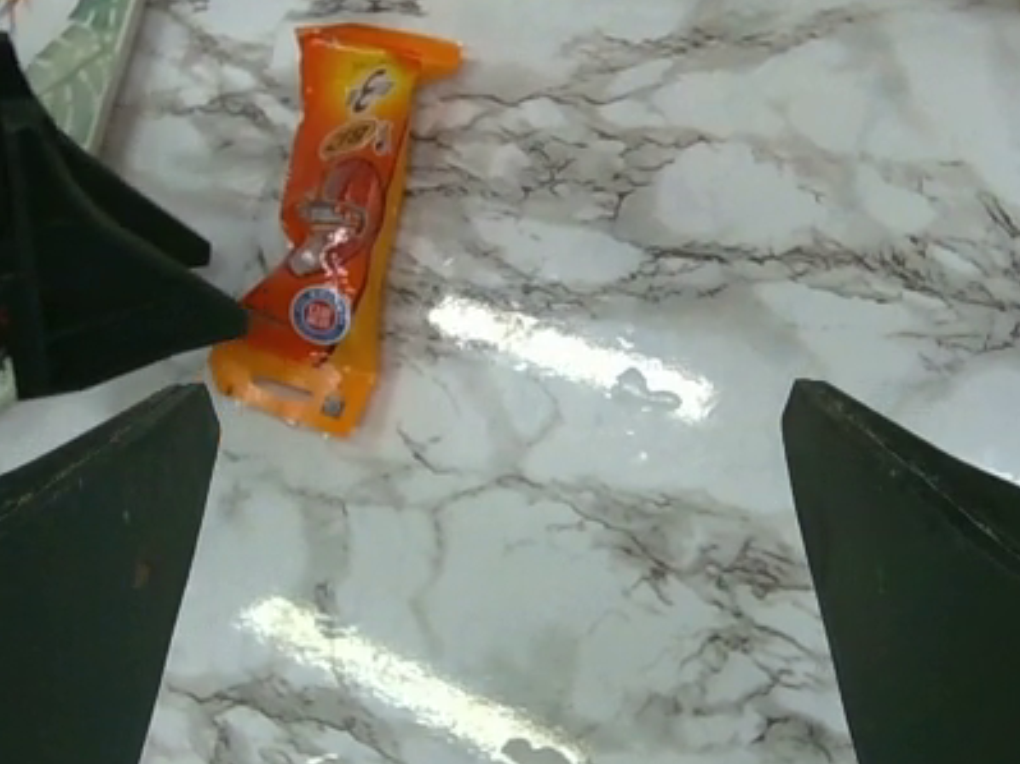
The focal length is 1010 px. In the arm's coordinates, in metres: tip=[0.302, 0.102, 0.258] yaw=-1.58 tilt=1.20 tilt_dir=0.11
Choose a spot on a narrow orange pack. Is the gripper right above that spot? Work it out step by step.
Narrow orange pack: at (305, 364)
Where the gripper would land: (714, 521)
Offset right in the picture ~ -0.159 m
Offset up in the picture ~ 0.067 m
Picture right, in the arm's axes = (cos(yaw), sin(yaw)) = (cos(-1.58), sin(-1.58)) = (-0.009, -1.000)
Picture up, in the arm's axes = (-sin(yaw), cos(yaw)) = (1.000, -0.009)
Move = offset right * picture right + offset up * picture up = -0.159 * (-0.009, -1.000) + 0.067 * (1.000, -0.009) = (0.068, 0.158) m
Goal = tip + move = (0.302, 0.102) + (0.068, 0.158) = (0.370, 0.260) m
Length of the move = sqrt(0.068**2 + 0.158**2) = 0.172 m
Lined up (within 0.02 m)? 0.172 >= 0.02, so no
